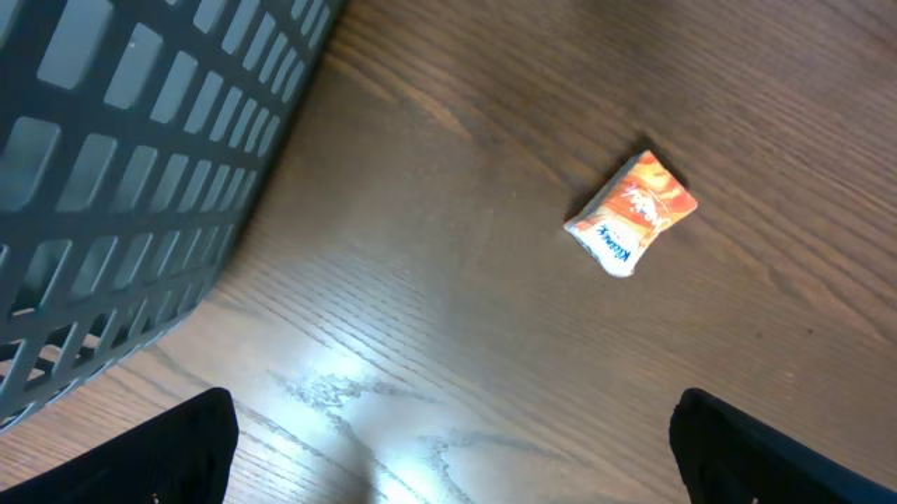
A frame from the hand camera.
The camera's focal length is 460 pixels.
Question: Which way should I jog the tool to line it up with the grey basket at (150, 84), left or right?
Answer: left

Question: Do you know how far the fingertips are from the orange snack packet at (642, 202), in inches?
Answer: 9.8

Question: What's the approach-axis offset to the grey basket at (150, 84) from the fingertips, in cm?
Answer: 8.7

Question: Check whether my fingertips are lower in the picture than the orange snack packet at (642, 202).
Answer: yes

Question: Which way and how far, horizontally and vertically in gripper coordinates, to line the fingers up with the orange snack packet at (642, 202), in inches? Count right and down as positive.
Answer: 5.0, 1.1

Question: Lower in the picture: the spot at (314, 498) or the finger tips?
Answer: the spot at (314, 498)

